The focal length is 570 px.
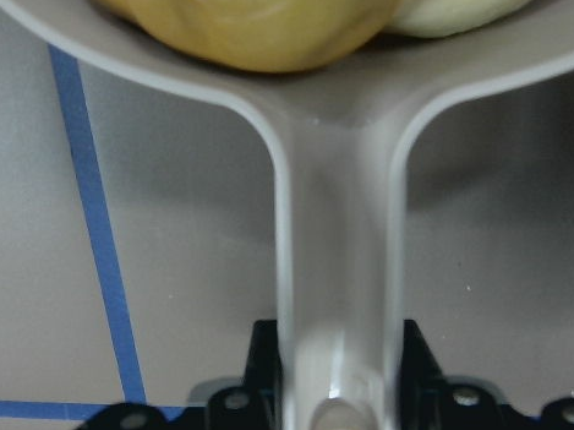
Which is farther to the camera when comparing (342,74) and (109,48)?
(342,74)

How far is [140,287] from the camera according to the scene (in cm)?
22.9

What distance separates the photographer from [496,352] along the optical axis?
0.221 metres

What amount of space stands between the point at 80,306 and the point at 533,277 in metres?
0.177

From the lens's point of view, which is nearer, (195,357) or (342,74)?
(342,74)

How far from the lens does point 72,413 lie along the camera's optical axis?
0.849ft

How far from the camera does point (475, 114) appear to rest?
18.8cm

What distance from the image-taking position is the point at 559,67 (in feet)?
0.379

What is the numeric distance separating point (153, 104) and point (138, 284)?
0.239 ft

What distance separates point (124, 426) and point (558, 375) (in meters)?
0.182

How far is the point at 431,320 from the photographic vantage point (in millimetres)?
219

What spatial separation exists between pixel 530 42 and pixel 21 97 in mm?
168

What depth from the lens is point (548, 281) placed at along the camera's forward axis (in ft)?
0.679

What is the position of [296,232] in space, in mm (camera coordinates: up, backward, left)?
(-4, -144, -2)

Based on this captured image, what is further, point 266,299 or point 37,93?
point 266,299

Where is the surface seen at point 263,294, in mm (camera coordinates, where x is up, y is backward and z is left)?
(-31, -223, 9)

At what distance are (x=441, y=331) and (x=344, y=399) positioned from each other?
8.4 cm

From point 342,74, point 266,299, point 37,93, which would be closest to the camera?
point 342,74

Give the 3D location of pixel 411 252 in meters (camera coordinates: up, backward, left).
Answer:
(-0.014, -0.209, -0.046)

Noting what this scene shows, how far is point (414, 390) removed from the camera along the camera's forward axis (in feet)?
0.403

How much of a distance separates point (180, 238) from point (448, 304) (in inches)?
4.11

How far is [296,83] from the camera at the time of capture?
0.489 ft

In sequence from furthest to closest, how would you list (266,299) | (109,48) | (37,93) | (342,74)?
(266,299) → (37,93) → (342,74) → (109,48)
